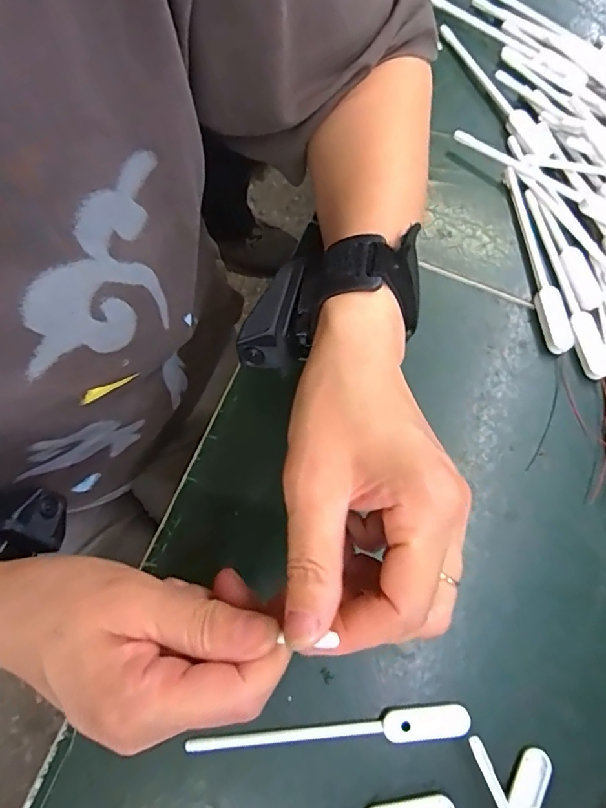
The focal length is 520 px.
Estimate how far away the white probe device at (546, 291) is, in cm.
35.5
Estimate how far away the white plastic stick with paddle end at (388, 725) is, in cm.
26.7
